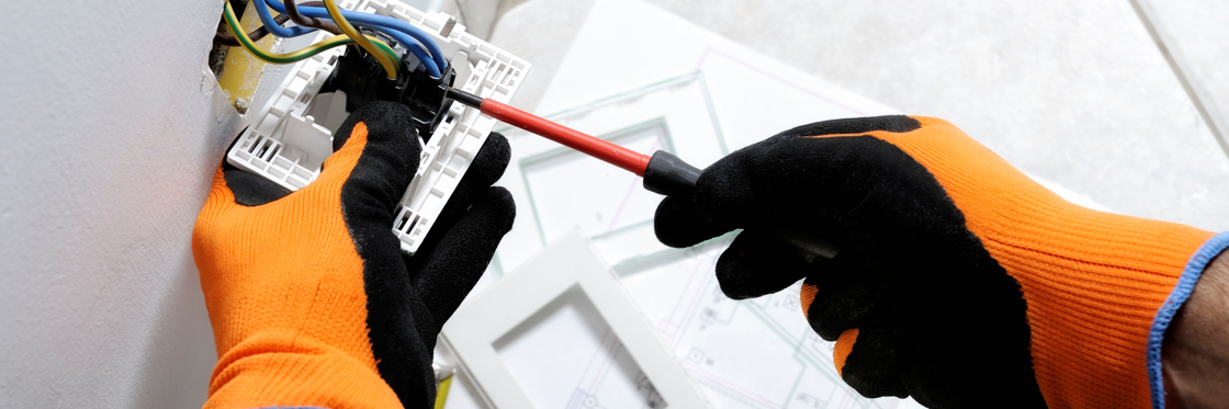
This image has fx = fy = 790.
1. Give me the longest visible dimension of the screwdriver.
7.5 in
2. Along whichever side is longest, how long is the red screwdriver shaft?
3.7 in
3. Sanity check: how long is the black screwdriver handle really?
3.7 in
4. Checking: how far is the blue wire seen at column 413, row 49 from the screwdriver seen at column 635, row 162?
4.5 in
